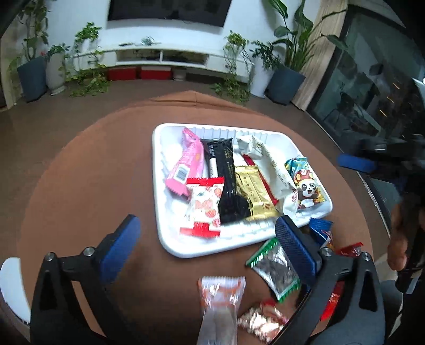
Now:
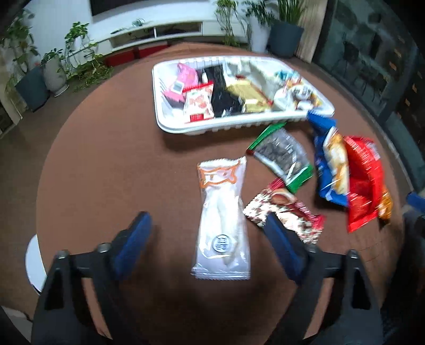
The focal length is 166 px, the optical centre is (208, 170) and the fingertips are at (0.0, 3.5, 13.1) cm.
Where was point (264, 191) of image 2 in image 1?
[256, 306]
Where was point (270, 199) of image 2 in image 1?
[260, 312]
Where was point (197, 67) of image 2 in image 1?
[204, 136]
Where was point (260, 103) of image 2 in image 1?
[266, 205]
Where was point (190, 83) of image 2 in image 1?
[195, 169]
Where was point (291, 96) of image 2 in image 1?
[297, 195]
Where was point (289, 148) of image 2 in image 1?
[285, 264]
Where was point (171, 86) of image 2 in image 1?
[174, 172]
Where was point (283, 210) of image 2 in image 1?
[269, 320]
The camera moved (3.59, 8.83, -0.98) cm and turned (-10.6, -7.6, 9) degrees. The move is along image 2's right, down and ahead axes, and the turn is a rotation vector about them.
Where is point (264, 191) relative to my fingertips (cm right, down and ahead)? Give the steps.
In image 1: (256, 306)
Lens distortion: too large to triangulate
Estimated depth ≈ 15.2 cm
Right of the camera ≈ 5.5 cm
Down from the camera ≈ 2.1 cm
From the fingertips = (right, down, depth) − fingertips = (5.5, 2.1, 15.2) − (0.0, 3.5, 13.1) = (5.5, -1.4, 2.1) cm
Between the fingers? no
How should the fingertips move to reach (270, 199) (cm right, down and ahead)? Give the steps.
In image 1: (260, 312)
Lens distortion: too large to triangulate
Estimated depth ≈ 14.6 cm
Right of the camera ≈ 5.8 cm
Down from the camera ≈ 2.7 cm
From the fingertips = (right, down, depth) − fingertips = (5.8, 2.7, 14.6) − (0.0, 3.5, 13.1) = (5.8, -0.8, 1.5) cm
Between the fingers? no
